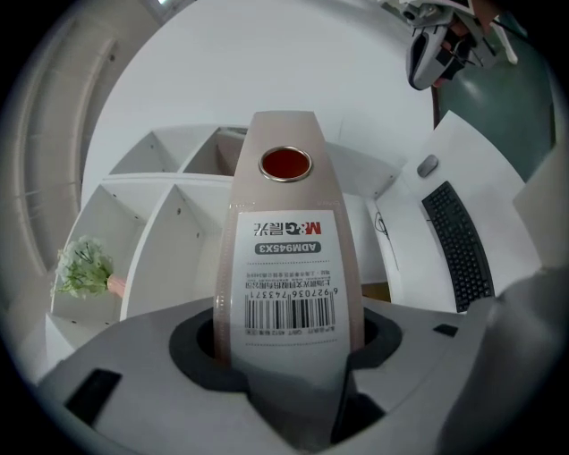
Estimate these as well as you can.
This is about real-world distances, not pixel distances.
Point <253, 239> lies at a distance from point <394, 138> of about 78.7 cm.
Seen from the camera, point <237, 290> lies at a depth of 6.3 cm.
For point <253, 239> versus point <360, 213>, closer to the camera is point <253, 239>.
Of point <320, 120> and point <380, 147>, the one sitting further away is point <380, 147>.
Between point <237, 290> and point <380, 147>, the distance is 76.7 cm.
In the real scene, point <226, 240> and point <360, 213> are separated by 77.7 cm, point to point.
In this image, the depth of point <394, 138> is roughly 45.9 cm.
